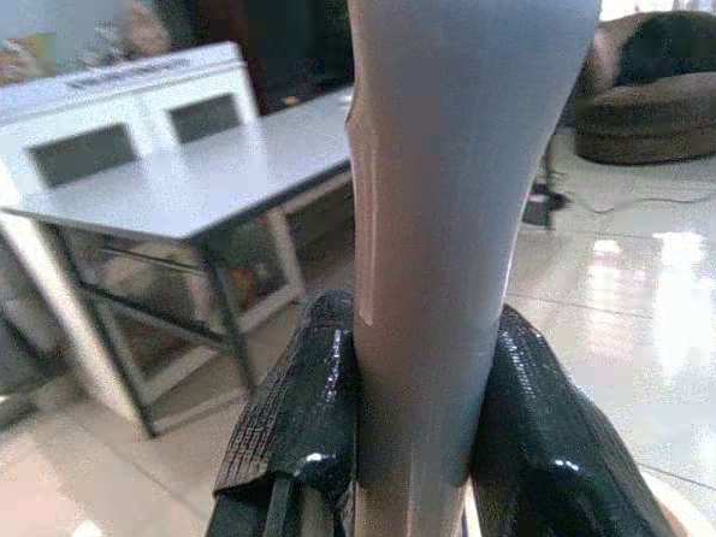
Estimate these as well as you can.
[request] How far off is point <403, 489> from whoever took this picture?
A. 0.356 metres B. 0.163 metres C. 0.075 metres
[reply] C
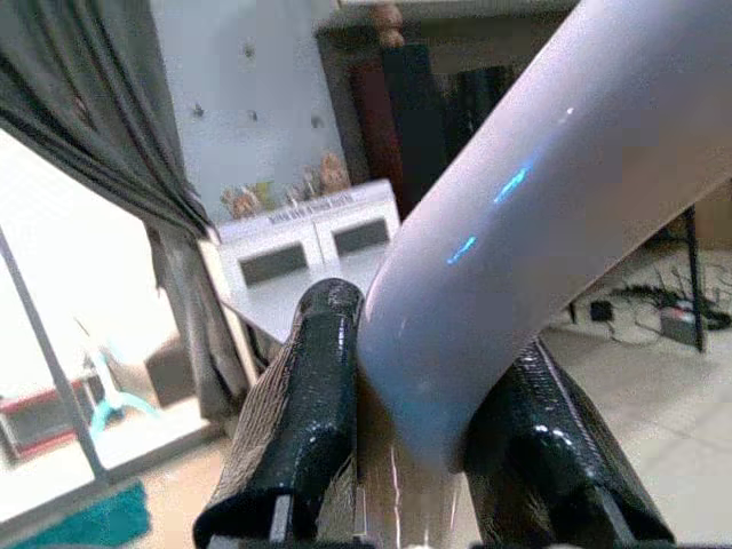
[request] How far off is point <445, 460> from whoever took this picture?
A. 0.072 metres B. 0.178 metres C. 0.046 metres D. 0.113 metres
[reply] A
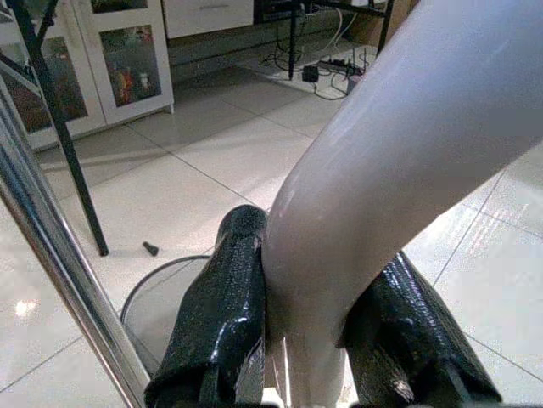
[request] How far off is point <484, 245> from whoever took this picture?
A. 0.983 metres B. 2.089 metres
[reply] A
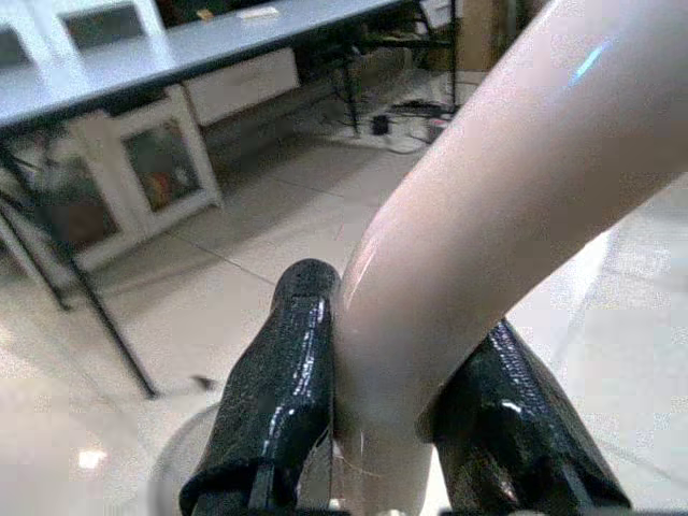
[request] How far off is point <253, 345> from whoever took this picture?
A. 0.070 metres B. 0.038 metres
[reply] A
